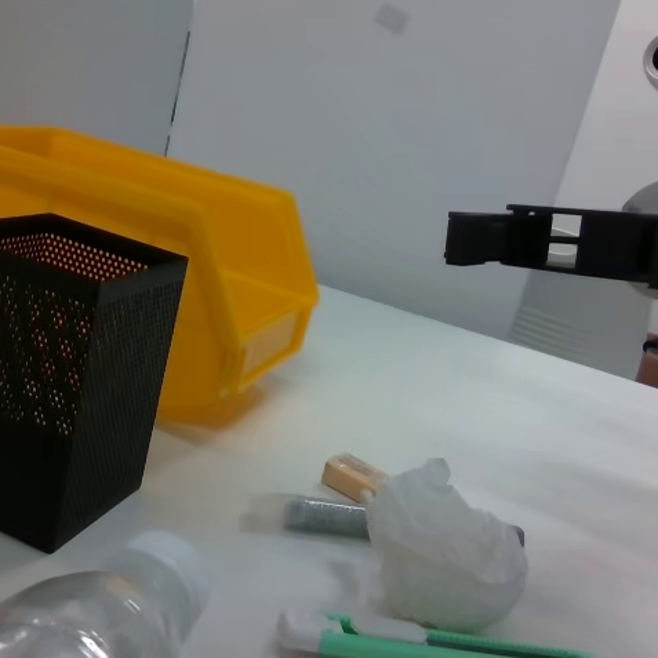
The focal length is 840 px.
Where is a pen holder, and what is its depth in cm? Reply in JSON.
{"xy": [53, 374], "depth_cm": 30.2}
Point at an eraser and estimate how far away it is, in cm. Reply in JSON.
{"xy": [355, 476], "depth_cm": 40.9}
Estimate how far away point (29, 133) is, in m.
0.556
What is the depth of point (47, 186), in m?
0.441
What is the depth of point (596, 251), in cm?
31.6
